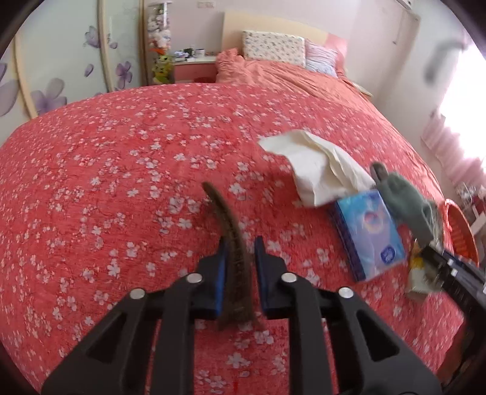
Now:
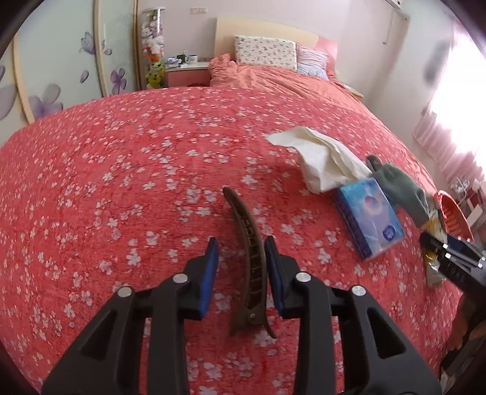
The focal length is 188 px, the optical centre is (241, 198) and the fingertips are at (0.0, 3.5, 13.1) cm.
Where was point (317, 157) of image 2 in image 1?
[312, 168]
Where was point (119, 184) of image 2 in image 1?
[105, 190]
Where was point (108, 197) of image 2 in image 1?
[94, 203]
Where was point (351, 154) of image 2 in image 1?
[353, 162]
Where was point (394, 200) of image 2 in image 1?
[397, 215]
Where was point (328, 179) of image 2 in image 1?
[324, 192]
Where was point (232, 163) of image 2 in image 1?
[220, 170]
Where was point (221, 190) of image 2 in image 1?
[206, 199]
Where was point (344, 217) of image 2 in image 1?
[340, 233]
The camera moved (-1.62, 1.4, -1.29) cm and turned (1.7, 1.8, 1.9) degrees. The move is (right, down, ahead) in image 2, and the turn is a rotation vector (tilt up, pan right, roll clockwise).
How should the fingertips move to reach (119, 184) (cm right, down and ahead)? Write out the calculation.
Same point in image 1: (105, 190)
Lens distortion: too large to triangulate
Estimated depth ≈ 15.2 cm
Right of the camera ≈ -11.8 cm
Down from the camera ≈ -1.3 cm
From the fingertips = (right, down, depth) - fingertips = (-11.8, -1.3, 15.2) - (0.0, 3.5, 13.1) = (-11.8, -4.8, 2.1) cm
Between the fingers? no
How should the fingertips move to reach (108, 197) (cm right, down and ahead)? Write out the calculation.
Same point in image 1: (94, 203)
Lens distortion: too large to triangulate
Estimated depth ≈ 14.2 cm
Right of the camera ≈ -12.4 cm
Down from the camera ≈ -0.2 cm
From the fingertips = (right, down, depth) - fingertips = (-12.4, -0.2, 14.2) - (0.0, 3.5, 13.1) = (-12.4, -3.7, 1.1) cm
Between the fingers? no
